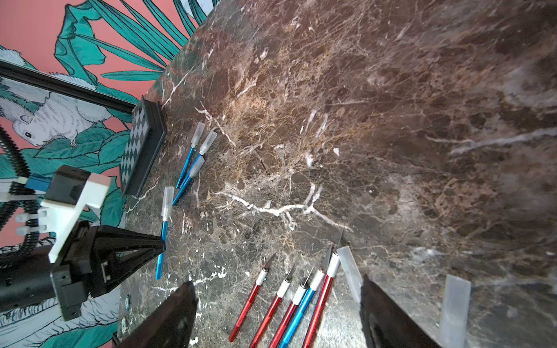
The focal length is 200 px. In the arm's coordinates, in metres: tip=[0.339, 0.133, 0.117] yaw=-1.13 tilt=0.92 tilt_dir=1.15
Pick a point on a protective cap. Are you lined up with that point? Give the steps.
Protective cap: pixel (211, 137)
Spot straight below the gripper: (348, 260)
Gap right in the image ~ -0.223 m
Gap up in the image ~ 0.160 m
Image right, in the arm's axes = (cos(yaw), sin(yaw)) = (cos(-1.13), sin(-1.13)) = (0.427, -0.904)
Image up, in the arm's axes = (-sin(yaw), cos(yaw)) = (0.904, 0.427)
Move = gap right * image right + gap up * image up = -0.223 * (0.427, -0.904) + 0.160 * (0.904, 0.427) = (0.049, 0.270) m
Goal = tip + move = (0.339, 0.133) + (0.049, 0.270) = (0.388, 0.403) m
Distance to move = sqrt(0.049**2 + 0.270**2) = 0.274 m
Lined up (within 0.02 m)? 0.274 >= 0.02, so no
